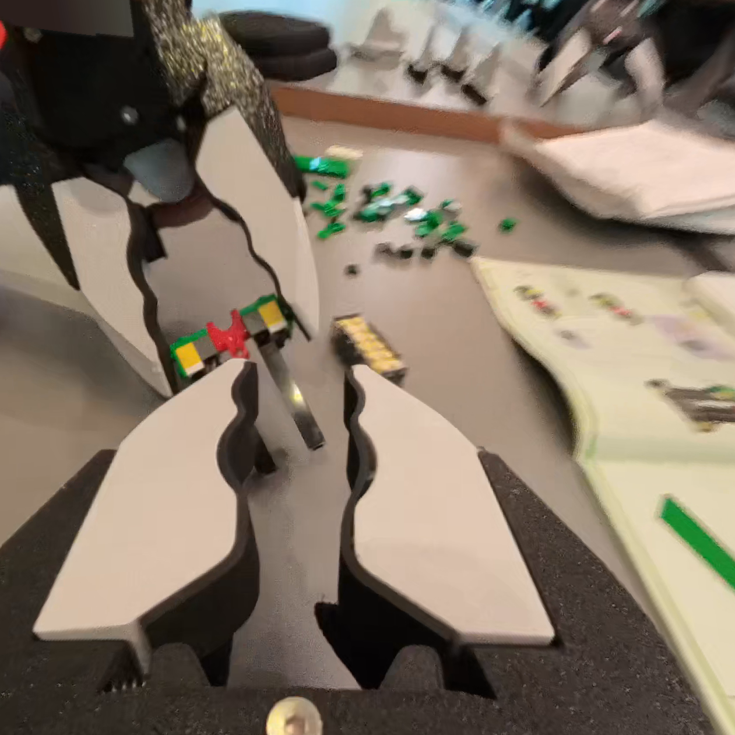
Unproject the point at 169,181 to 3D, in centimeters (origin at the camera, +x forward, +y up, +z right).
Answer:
(20.5, 8.2, -9.0)

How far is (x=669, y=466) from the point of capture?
25.6 cm

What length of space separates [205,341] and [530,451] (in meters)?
0.166

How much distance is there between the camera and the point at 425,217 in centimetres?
41.8

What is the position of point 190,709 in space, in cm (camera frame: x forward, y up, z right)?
(4.6, -3.7, -1.9)

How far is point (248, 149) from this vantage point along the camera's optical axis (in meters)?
0.182

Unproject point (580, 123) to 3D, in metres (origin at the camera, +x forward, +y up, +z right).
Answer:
(0.641, 0.291, 0.247)

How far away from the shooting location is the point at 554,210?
495mm

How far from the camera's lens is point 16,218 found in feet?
0.990

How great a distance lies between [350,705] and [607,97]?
3.057 feet

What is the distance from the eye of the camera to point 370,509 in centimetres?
8.0

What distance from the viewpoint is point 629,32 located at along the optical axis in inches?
27.04

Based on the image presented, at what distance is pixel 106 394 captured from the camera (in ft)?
0.688

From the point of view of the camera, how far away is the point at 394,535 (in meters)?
0.075

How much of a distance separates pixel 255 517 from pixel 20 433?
0.111 metres
